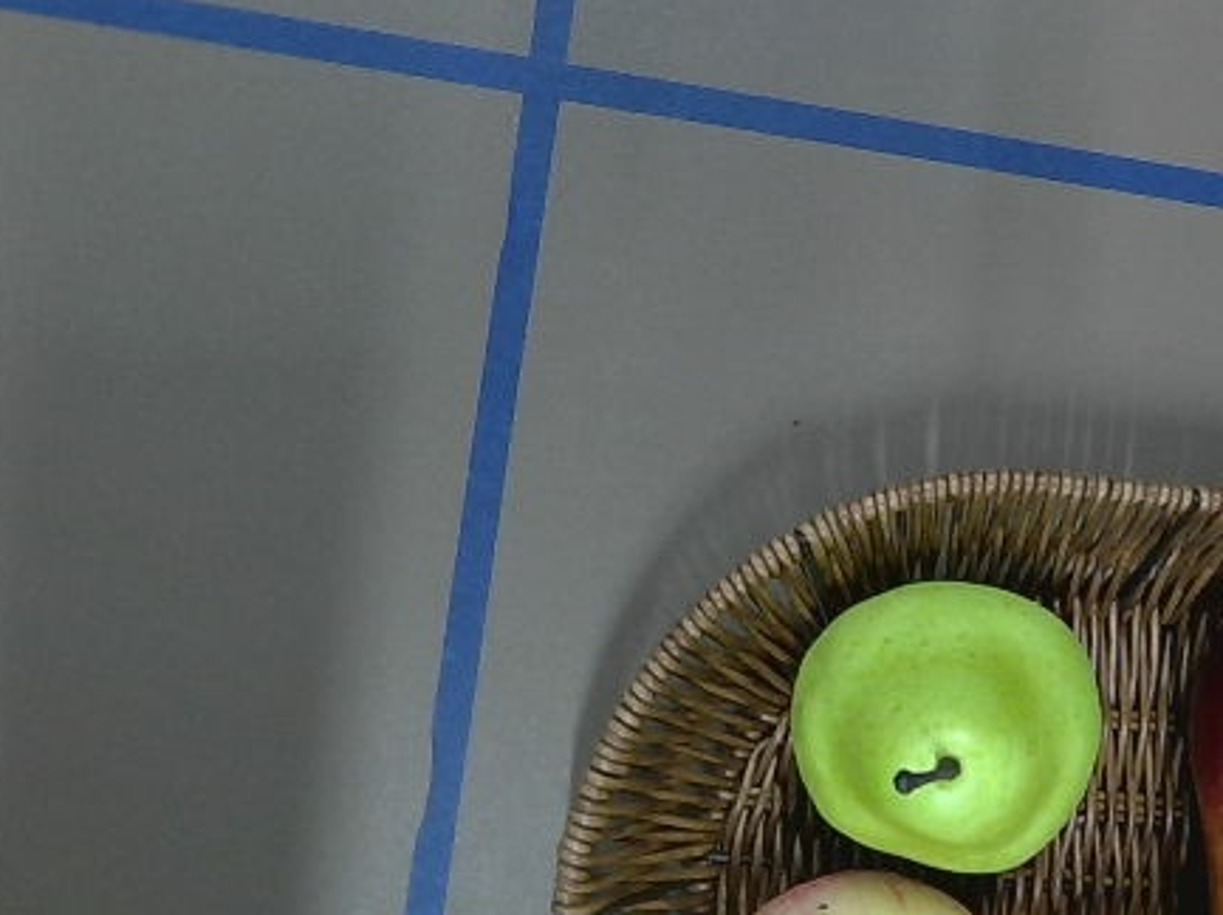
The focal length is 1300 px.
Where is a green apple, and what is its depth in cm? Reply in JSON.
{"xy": [944, 704], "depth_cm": 28.7}
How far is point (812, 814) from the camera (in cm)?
35.2
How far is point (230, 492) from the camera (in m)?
0.341
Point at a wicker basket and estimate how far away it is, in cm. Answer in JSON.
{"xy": [693, 828], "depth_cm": 34.3}
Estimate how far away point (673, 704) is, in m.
0.329
